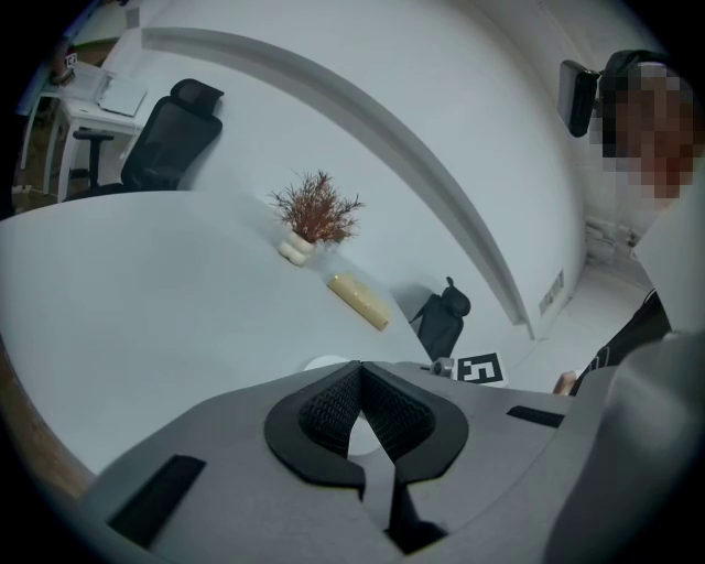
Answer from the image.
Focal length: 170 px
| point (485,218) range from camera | 819mm. |
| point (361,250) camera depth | 975mm. |
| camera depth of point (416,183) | 848mm. |
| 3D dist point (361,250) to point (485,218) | 784mm. |
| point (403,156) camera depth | 779mm. |
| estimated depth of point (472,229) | 990mm. |
